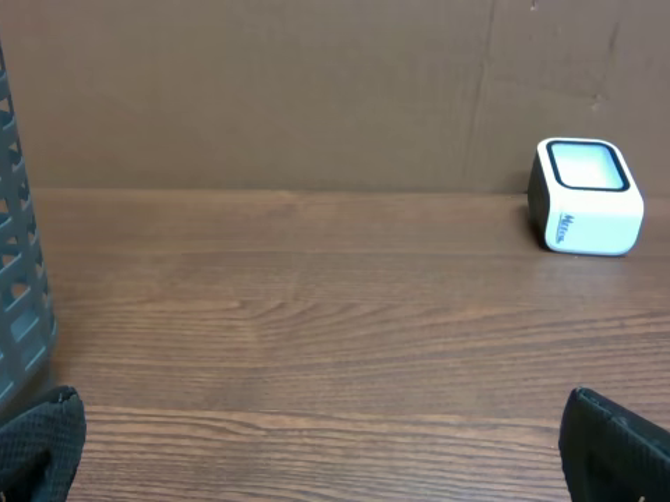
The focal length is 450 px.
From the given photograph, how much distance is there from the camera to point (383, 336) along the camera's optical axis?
0.369 m

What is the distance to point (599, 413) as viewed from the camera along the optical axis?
0.264ft

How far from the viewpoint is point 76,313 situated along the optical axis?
383mm

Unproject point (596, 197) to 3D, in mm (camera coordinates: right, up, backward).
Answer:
(264, 54, -465)

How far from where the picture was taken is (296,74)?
0.567 metres

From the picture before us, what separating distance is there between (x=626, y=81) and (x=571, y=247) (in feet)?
0.777

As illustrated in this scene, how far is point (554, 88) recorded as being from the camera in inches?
22.20

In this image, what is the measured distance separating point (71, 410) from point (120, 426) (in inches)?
9.07

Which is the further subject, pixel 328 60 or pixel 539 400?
pixel 328 60

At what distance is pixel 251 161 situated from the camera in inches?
24.52

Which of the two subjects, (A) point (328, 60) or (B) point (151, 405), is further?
(A) point (328, 60)

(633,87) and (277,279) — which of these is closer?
(277,279)

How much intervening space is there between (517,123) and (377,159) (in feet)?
0.598

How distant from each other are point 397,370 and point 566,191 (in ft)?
0.915

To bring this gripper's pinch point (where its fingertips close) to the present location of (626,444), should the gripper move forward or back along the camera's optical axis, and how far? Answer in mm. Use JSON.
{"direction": "back", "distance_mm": 21}

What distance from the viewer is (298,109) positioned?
1.928 feet

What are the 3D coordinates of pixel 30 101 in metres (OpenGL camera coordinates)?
(-0.413, 0.203, -0.594)

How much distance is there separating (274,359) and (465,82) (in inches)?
16.53

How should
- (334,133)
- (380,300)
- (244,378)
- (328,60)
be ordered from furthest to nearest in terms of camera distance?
(334,133) → (328,60) → (380,300) → (244,378)

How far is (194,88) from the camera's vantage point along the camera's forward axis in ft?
1.895

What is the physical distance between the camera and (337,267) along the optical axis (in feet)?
1.506

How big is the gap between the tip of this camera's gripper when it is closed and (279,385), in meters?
0.235

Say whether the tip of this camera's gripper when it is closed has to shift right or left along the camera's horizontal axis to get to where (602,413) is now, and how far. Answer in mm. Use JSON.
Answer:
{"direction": "right", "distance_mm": 51}

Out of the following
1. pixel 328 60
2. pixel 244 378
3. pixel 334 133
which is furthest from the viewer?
pixel 334 133

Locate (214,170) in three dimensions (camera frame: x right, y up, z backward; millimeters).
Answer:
(-170, 113, -632)

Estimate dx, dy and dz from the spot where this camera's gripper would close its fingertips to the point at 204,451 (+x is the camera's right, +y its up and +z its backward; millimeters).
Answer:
(-75, -88, -177)

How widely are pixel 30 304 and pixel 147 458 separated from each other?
0.115 metres
